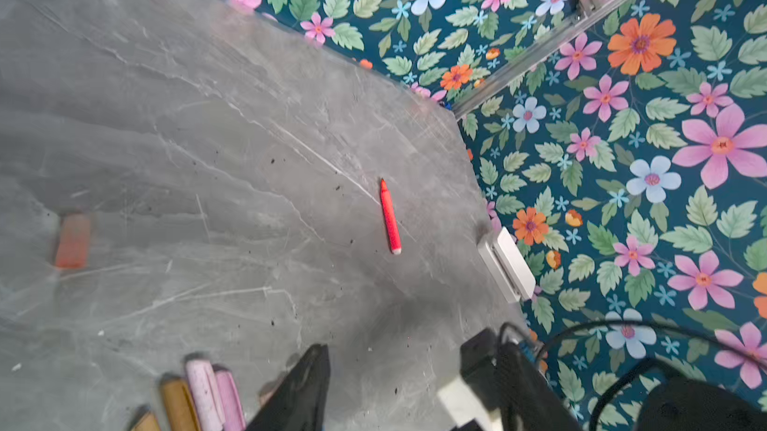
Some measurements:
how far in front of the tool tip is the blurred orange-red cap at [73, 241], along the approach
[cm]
Around 13.5 cm.
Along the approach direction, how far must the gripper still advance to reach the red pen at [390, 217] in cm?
Around 36.5 cm.
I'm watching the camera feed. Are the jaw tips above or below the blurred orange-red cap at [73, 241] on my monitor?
Below.
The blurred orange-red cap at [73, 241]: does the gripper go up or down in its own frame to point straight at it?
Down.
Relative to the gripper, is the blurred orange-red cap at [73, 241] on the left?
Yes.
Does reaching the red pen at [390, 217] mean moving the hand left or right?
Left.
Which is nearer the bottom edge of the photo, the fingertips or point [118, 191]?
The fingertips.
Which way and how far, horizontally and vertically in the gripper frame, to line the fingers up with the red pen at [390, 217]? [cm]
3.6 cm to the left, then 18.3 cm down.
